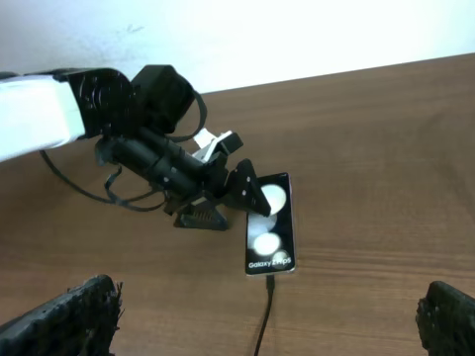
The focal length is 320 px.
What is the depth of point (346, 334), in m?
0.368
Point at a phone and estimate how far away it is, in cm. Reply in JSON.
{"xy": [269, 258], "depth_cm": 44.5}
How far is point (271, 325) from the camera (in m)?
0.396
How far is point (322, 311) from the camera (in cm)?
39.1
